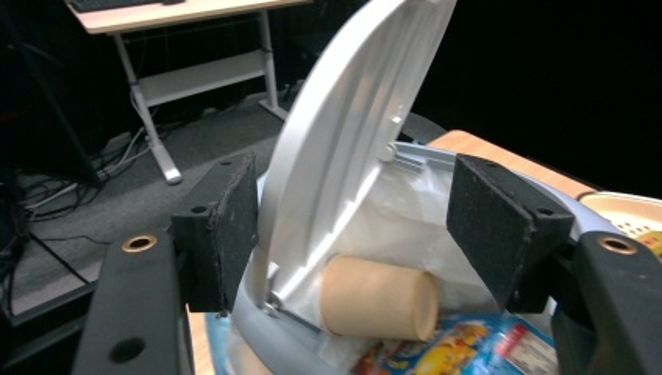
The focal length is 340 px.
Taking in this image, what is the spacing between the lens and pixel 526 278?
7.6 centimetres

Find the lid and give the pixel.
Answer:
[352,117]

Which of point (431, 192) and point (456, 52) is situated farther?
point (456, 52)

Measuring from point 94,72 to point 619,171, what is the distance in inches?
87.66

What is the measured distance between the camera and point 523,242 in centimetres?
7.3

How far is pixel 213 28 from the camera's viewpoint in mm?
1928

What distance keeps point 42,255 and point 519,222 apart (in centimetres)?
174.0

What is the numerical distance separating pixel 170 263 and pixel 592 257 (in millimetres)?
81

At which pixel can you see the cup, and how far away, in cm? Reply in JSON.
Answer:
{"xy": [380, 297], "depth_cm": 26.5}

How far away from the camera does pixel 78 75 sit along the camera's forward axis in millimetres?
1631

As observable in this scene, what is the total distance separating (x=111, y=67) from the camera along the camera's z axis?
67.29 inches

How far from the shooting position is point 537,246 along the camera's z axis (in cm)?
7.3

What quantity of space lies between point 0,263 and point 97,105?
0.89 m

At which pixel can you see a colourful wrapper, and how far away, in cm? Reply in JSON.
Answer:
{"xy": [469, 347], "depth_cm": 21.9}

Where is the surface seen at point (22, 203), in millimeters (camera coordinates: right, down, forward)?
(-1374, 72, 1498)

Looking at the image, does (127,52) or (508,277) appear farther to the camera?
(127,52)

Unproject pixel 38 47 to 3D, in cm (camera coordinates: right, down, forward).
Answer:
(-129.5, -62.0, 148.8)

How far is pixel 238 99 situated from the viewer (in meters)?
2.29

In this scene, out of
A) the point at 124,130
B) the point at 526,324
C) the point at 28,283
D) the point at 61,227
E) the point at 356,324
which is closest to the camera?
the point at 526,324

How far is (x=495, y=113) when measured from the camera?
1.36 meters
